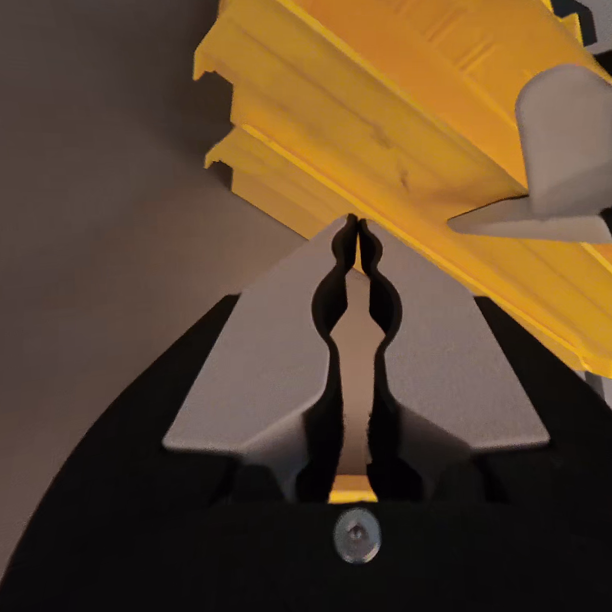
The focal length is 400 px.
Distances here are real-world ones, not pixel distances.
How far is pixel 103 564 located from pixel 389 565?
1.41 inches

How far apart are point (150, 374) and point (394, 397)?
0.046m

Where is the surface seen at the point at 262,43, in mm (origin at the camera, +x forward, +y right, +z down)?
(135, -15, -94)

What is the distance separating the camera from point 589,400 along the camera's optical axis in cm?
6.7

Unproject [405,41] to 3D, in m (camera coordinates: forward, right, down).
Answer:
(0.198, 0.055, -0.146)

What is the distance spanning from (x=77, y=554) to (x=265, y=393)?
0.102 feet

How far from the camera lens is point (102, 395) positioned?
0.260 metres

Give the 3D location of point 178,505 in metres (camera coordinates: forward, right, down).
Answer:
(0.064, -0.017, 0.027)

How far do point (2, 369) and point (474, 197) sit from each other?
257mm

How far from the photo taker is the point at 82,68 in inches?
10.81

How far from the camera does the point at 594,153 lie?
0.350 feet

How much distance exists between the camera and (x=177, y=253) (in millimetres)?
279

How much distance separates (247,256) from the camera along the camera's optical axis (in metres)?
0.293

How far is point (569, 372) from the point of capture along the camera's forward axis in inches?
2.84

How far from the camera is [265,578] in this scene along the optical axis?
0.172ft

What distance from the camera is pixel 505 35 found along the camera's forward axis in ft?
0.556
